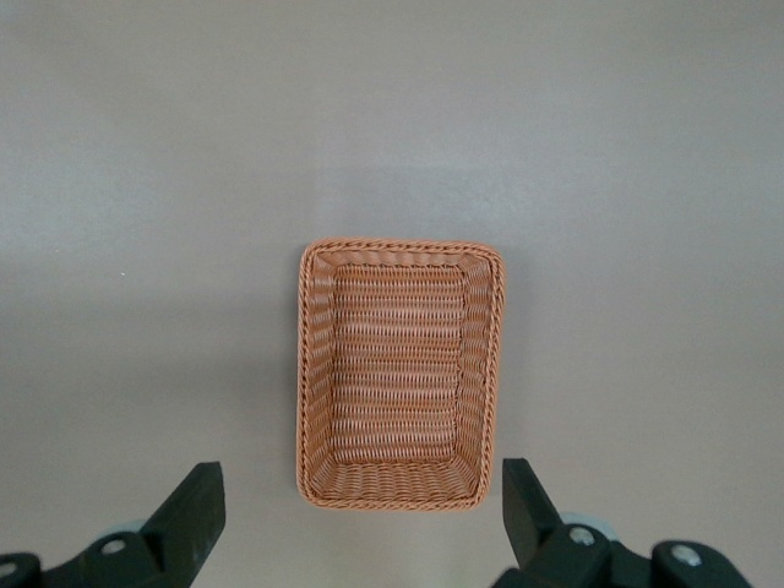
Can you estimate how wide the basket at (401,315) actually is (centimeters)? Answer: I'd estimate 24.2 cm.
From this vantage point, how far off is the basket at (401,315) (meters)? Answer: Maybe 0.627 m.
